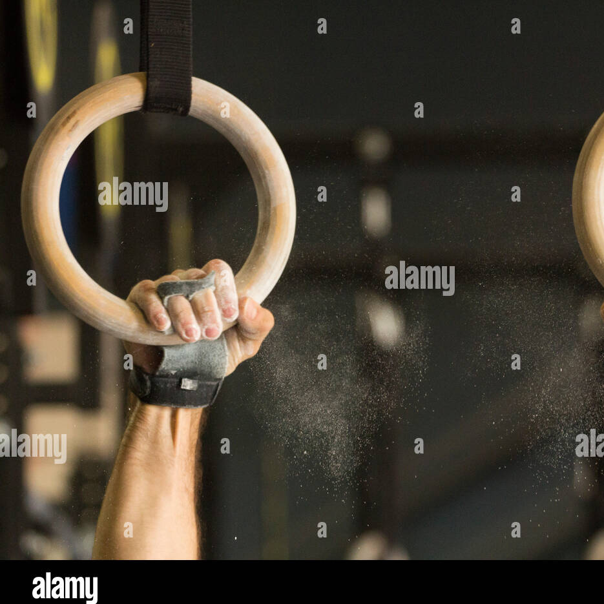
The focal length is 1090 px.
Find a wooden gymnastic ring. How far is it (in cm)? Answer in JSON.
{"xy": [104, 111], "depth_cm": 93.3}
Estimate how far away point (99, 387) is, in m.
1.00
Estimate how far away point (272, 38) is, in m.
1.00
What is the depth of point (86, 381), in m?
1.00
